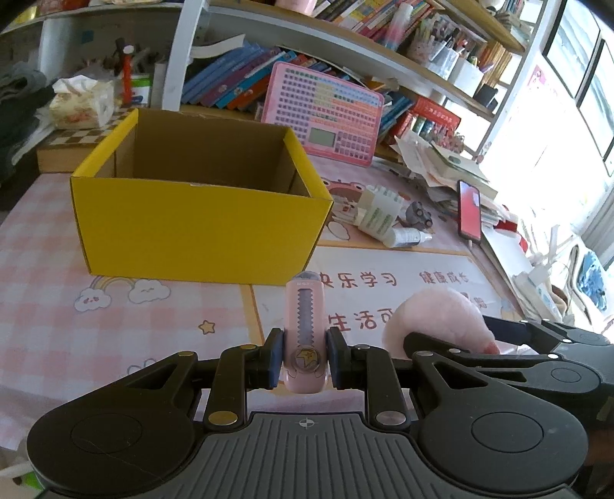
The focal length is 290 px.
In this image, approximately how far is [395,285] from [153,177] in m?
0.40

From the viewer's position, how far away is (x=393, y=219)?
41.5cm

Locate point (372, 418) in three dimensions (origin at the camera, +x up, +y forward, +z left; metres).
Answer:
(-0.036, 0.060, -0.015)

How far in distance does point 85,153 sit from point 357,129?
62.2 centimetres

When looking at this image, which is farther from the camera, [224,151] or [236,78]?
[236,78]

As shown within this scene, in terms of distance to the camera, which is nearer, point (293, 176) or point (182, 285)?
point (182, 285)

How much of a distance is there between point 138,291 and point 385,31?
792 mm

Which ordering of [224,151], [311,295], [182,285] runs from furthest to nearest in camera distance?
[224,151] > [182,285] > [311,295]

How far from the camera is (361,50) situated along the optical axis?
2.020 ft

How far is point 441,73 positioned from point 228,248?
73.9 cm

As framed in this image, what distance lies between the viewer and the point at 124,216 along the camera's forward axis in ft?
0.67

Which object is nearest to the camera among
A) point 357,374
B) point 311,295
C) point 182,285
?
point 357,374

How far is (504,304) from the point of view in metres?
0.48

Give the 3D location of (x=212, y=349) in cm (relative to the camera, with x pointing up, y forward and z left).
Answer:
(-7.5, 24.1, 8.6)

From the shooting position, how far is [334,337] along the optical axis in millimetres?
121

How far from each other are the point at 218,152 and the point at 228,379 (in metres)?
0.39

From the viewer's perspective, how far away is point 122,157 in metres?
0.29

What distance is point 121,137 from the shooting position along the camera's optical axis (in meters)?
0.27

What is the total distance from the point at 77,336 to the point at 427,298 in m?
0.29

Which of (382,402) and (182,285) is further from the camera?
(182,285)

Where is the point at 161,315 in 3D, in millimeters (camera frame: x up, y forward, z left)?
(-47, 245, 139)

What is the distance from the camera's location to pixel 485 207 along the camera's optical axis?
67.8 cm

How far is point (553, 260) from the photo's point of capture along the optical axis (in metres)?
0.87
